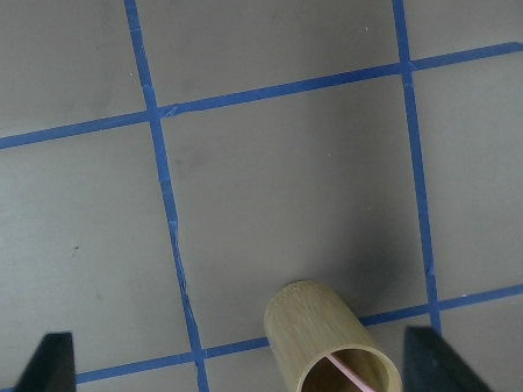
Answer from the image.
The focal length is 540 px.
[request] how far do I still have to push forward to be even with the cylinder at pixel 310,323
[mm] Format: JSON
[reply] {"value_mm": 275}
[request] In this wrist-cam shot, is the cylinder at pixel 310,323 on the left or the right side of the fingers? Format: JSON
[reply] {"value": "right"}
